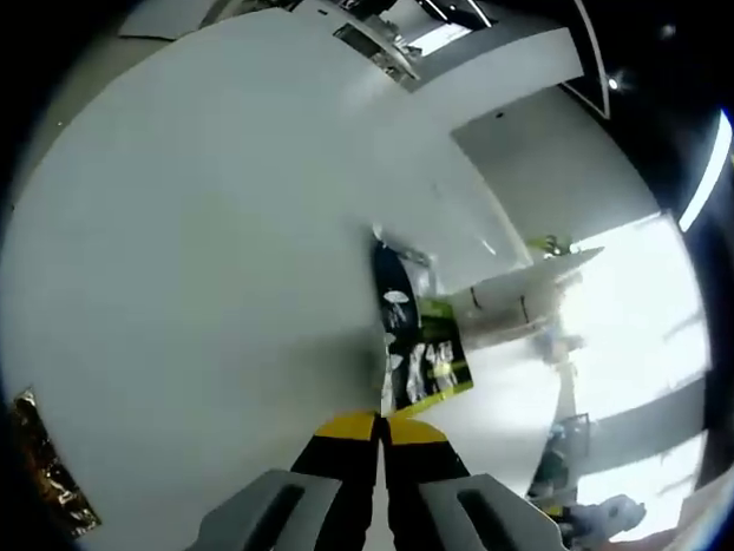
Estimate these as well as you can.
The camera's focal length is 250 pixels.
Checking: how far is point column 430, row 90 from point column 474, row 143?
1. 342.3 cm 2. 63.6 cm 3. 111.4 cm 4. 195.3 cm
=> 3. 111.4 cm
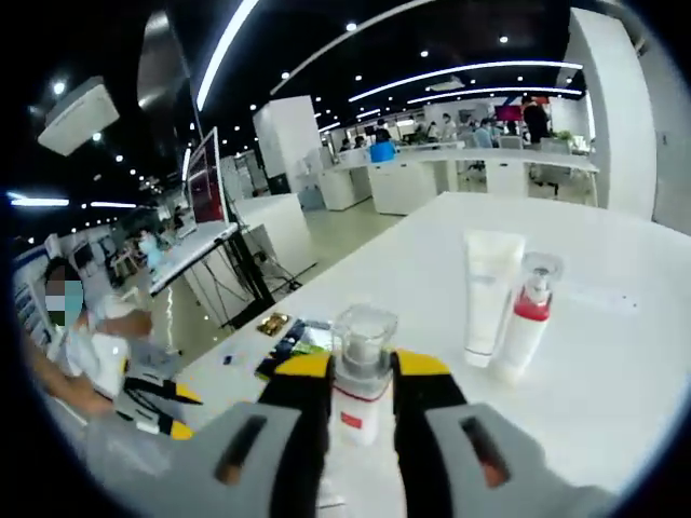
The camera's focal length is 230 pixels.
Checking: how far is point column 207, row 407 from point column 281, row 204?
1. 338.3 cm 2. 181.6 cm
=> 2. 181.6 cm
